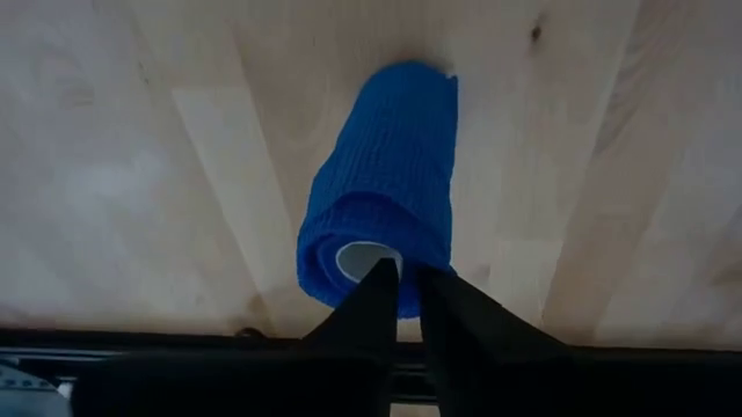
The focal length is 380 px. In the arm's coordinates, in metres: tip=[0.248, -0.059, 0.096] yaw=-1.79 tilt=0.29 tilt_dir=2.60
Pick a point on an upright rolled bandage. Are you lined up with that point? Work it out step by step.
Upright rolled bandage: pixel (383, 187)
Spot straight below the gripper: (412, 133)
Error right in the picture ≈ -0.009 m
Error up in the picture ≈ 0.025 m (measured in the arm's xy plane; from this camera angle, the point appears below the landing spot)
Picture right, in the arm's axes = (cos(yaw), sin(yaw)) = (cos(-1.79), sin(-1.79)) = (-0.217, -0.976)
Picture up, in the arm's axes = (-sin(yaw), cos(yaw)) = (0.976, -0.217)
Move = error right × picture right + error up × picture up = -0.009 × (-0.217, -0.976) + 0.025 × (0.976, -0.217) = (0.026, 0.003) m
Target = tip + move = (0.248, -0.059) + (0.026, 0.003) = (0.274, -0.056) m
Length of the move = √(0.026² + 0.003²) = 0.026 m
Lined up (within 0.02 m)? 0.026 ≥ 0.02, so no
